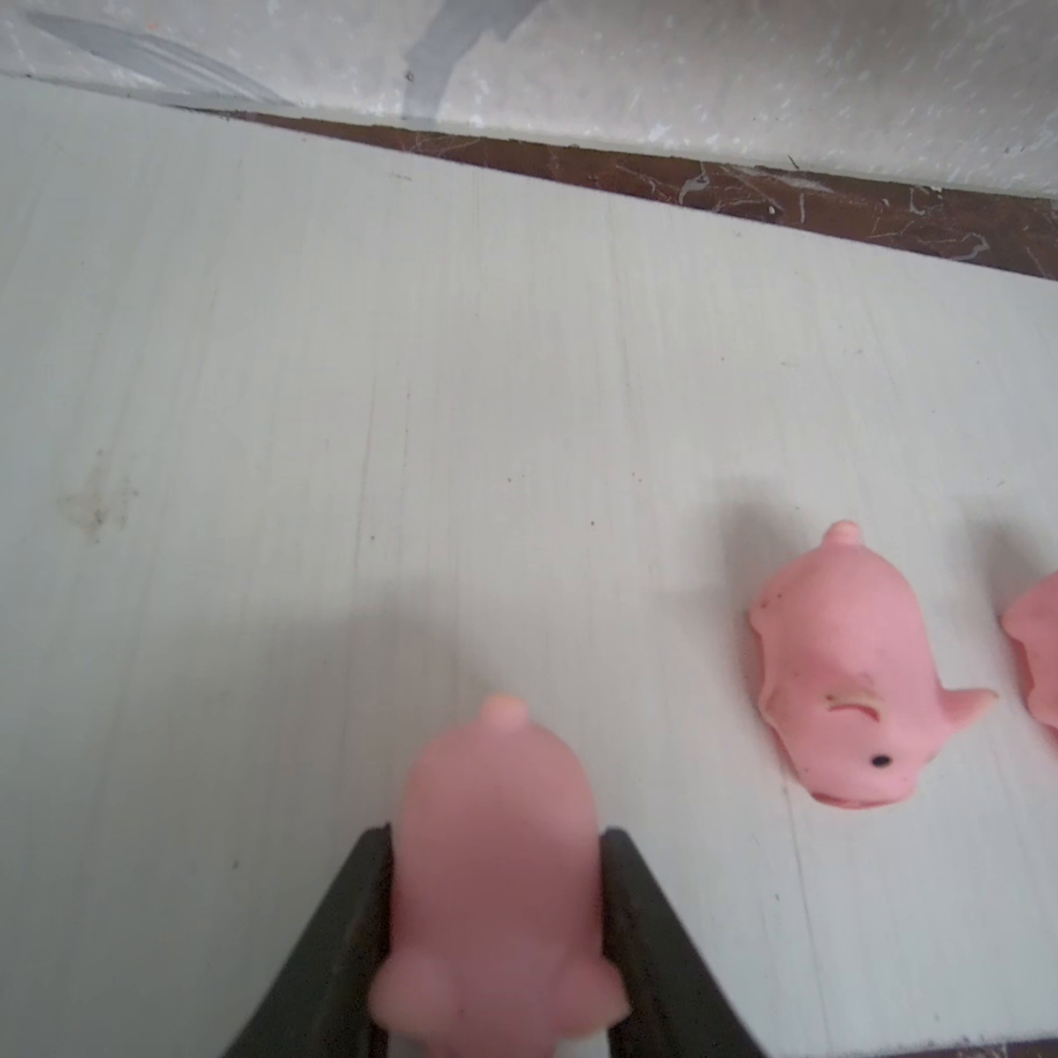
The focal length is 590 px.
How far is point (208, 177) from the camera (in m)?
0.15
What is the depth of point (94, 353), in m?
0.13
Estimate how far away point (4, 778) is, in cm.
9.4
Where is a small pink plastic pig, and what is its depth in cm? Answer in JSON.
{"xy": [862, 714], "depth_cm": 10.3}
